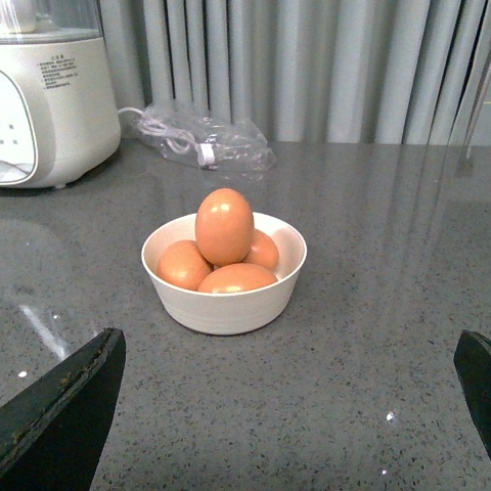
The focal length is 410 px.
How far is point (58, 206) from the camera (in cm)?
46.9
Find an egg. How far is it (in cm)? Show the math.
Position in the image: (225, 219)
Edge pixels: (225, 188), (225, 265)
Apparent size = 265 - 188 = 77 px
Physical size ≈ 5.4 cm
Distance = focal length × physical size / apparent size = 410 × 5.4 / 77 = 28.8 cm
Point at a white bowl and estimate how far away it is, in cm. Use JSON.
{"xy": [223, 314], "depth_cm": 26.2}
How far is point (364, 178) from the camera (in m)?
0.56
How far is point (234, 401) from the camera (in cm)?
23.8
